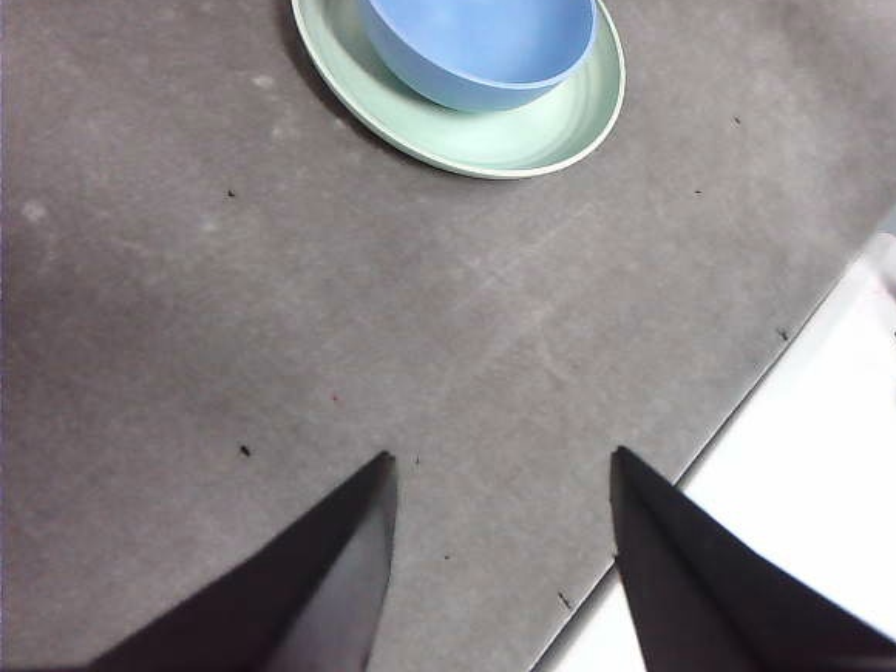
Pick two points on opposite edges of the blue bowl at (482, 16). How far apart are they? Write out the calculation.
Real size ≈ 13.2 cm
Edges: (363, 20), (595, 20)
Size in pixels = 595 − 363 = 232 px
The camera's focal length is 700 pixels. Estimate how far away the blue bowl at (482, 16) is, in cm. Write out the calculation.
Distance from the camera = focal length × real size / size in pixels = 700 × 13.2 / 232 = 39.8 cm
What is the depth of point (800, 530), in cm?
39.1
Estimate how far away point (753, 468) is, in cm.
39.4
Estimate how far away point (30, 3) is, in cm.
33.2
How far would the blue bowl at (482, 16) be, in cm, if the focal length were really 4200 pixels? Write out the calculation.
Distance from the camera = focal length × real size / size in pixels = 4200 × 13.2 / 232 = 239.0 cm
